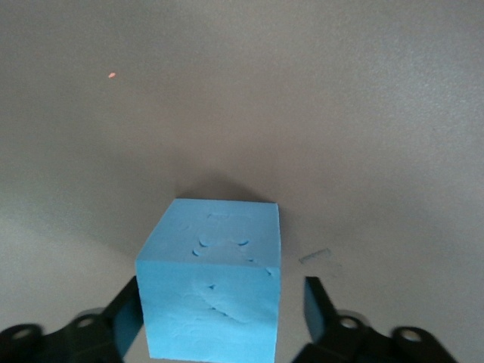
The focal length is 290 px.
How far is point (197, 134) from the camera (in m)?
0.157
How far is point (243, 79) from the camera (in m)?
0.145
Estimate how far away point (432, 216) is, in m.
0.165
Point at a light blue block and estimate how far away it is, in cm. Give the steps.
Position in the image: (209, 260)
Edges: (137, 278), (280, 284)
Span in pixels = √((280 - 137)² + (284 - 278)²) = 143 px
True span ≈ 5.9 cm
Depth = focal length · true span / span in pixels = 290 · 5.9 / 143 = 12.0 cm
